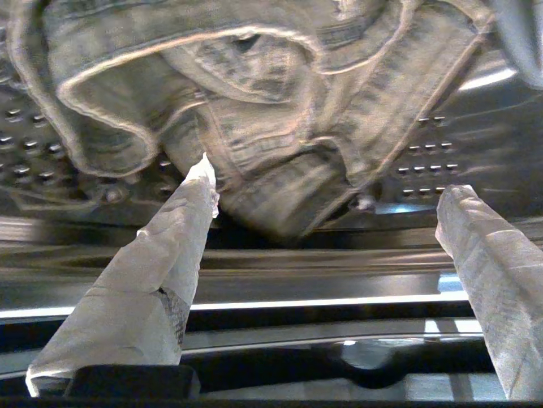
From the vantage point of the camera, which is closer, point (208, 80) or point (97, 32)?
point (97, 32)

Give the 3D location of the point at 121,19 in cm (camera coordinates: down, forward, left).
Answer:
(-6.1, 12.4, 5.0)

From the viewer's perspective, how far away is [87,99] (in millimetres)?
141

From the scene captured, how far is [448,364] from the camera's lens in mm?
156

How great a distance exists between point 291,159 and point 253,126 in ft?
0.104

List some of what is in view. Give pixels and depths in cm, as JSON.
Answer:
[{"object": "crumpled denim garment", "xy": [249, 114], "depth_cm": 20.5}]

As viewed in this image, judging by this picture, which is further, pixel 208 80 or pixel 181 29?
pixel 208 80

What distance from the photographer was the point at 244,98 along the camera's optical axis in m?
0.205

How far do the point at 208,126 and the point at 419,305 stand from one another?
14.6cm

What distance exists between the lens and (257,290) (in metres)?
0.175

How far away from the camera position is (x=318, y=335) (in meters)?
0.170

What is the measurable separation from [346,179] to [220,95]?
0.280ft

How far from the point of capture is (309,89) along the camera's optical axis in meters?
0.210

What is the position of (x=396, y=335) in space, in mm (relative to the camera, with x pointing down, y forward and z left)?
(62, 166, -58)

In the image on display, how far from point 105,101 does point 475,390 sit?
0.199 meters

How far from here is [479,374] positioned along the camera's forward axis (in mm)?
151

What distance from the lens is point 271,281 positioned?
0.587 ft
